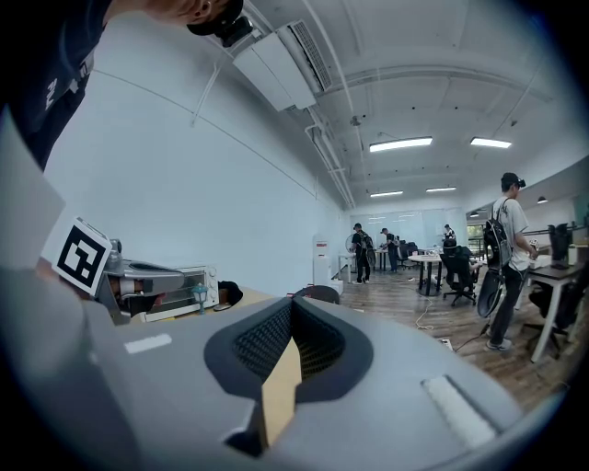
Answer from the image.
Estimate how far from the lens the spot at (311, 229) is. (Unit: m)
2.66 metres

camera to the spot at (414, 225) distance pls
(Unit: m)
4.30 metres

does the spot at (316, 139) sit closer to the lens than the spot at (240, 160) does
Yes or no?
No

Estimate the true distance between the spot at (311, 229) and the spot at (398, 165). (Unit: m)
4.04 metres

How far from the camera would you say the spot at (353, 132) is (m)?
2.71 metres

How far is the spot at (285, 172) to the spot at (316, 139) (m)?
0.78 metres

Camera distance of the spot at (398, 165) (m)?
3.80 metres

